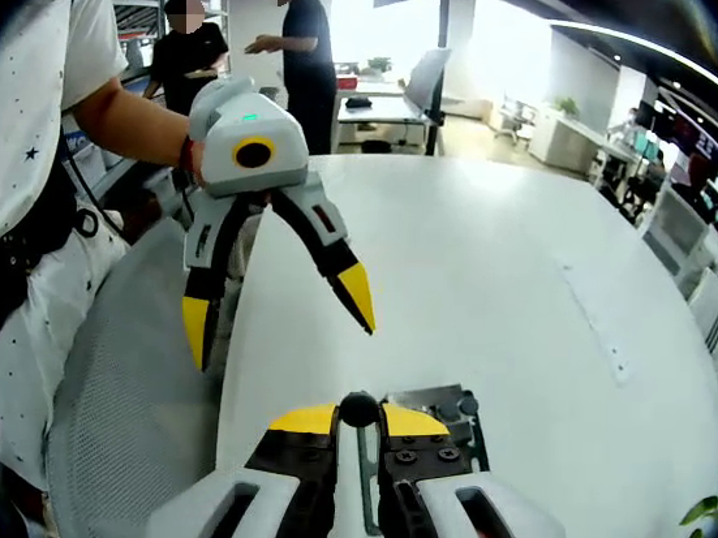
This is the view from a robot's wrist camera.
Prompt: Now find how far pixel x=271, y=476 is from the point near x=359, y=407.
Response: approximately 0.065 meters

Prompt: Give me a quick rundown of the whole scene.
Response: Two grippers with yellow and black fingertips are in view over a white table, one at the bottom edge holding a round black part and another held out by a person on the left. A dark piece of hardware with black knobs sits on the table behind the near fingertips. Other people, desks and chairs are in the bright office behind.

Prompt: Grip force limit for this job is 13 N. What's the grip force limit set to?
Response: The grip force limit is 13 N.

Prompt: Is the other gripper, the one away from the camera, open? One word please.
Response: Yes

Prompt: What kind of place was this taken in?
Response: It's a bright open-plan office with desks and chairs.

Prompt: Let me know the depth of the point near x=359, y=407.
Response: approximately 0.114 meters

